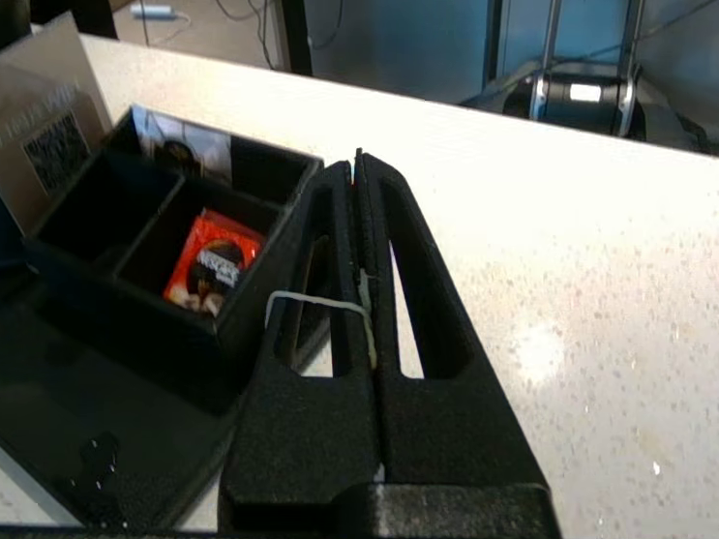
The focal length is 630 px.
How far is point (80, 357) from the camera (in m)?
0.404
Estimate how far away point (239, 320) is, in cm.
34.4
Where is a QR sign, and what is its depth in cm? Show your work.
Pixel: (57, 149)
Edge pixels: (34, 168), (84, 139)
Apparent span = √((84 − 34)² + (168 − 139)²) = 58 px
True span ≈ 4.1 cm
Distance from the camera = focal length × true span ÷ apparent span = 630 × 4.1 ÷ 58 = 44.5 cm
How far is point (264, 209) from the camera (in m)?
0.369
